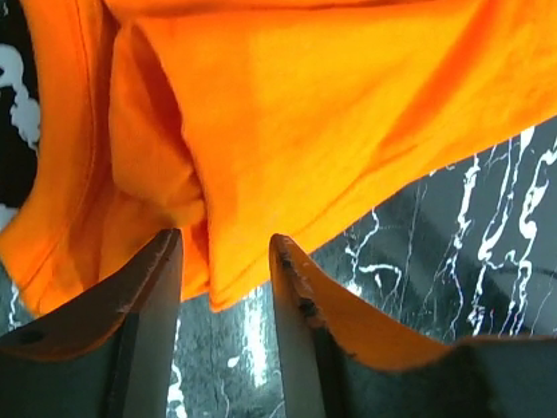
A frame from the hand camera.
Q: Compared with the point at (508, 126), is the point at (514, 34) farther from the camera? Reply YES or NO.
A: NO
Q: What depth does the camera see the point at (401, 296) at? I need it in cm. Roughly is fine. Answer in a sentence.
A: Its depth is about 31cm.
Q: how much deeper in the frame is the point at (497, 177) than the point at (344, 334)
I need it in cm. Roughly is fine. Answer in a sentence.
A: The point at (497, 177) is farther by 23cm.
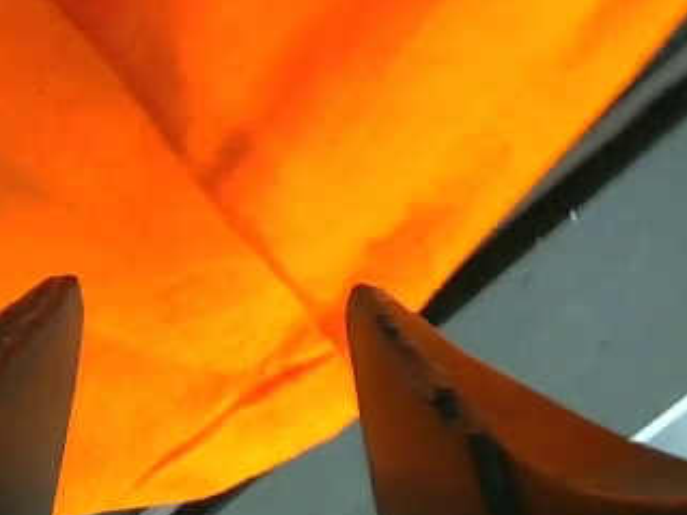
Q: Compared with the point at (134, 335), is the point at (24, 322) farther from the camera? Reply YES or NO.
A: NO
Q: What depth does the camera see the point at (507, 401) at? I need it in cm. Roughly is fine. Answer in a sentence.
A: Its depth is about 10cm.
Q: how much deeper in the frame is the point at (349, 246) than the point at (147, 220)
I need it in cm. Roughly is fine. Answer in a sentence.
A: The point at (349, 246) is farther by 4cm.
